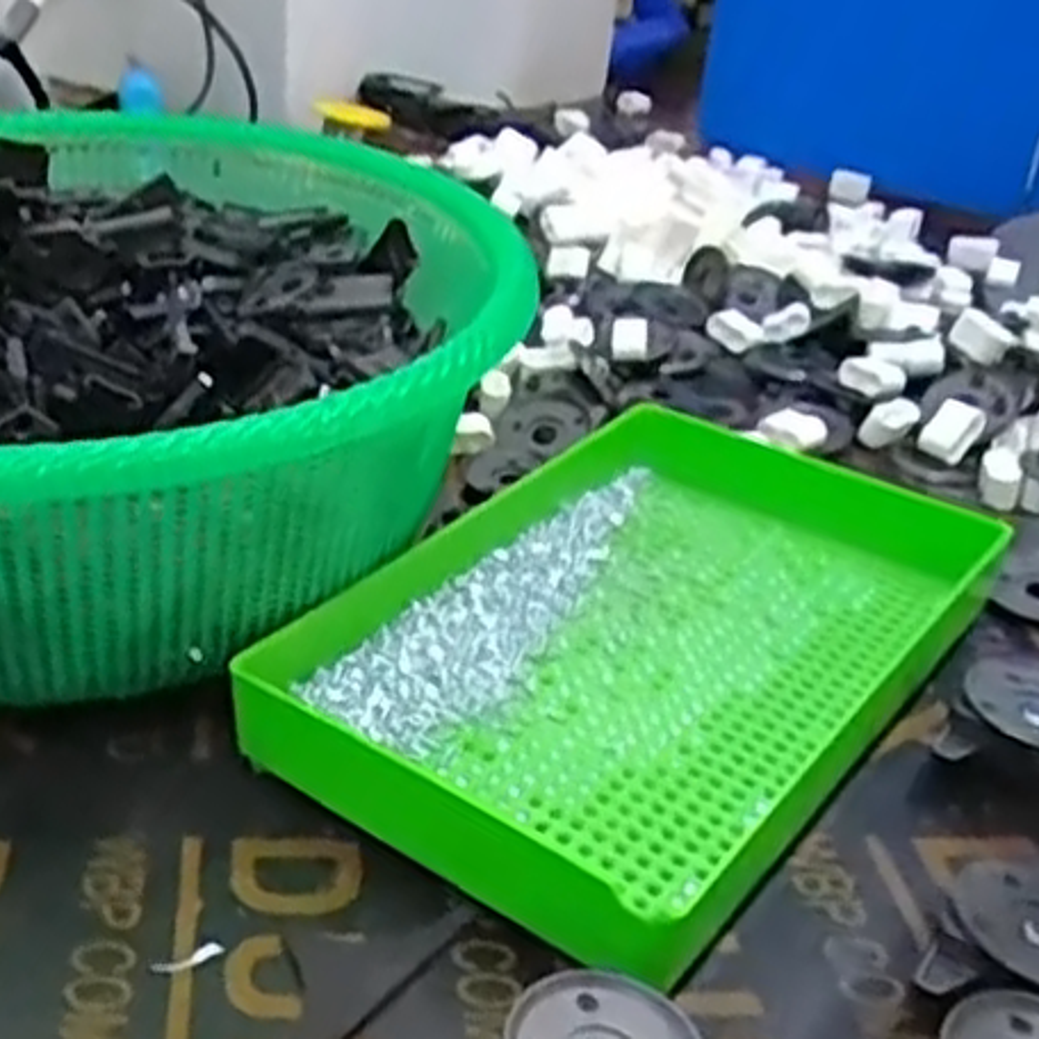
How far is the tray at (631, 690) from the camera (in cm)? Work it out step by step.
Edge pixels: (242, 753), (1010, 529)
True span ~ 26.0 cm
Apparent span = sqrt((1010 - 242)**2 + (753 - 529)**2) = 800 px
Focal length ~ 1370 px
Depth = focal length * true span / apparent span = 1370 * 26.0 / 800 = 44.5 cm
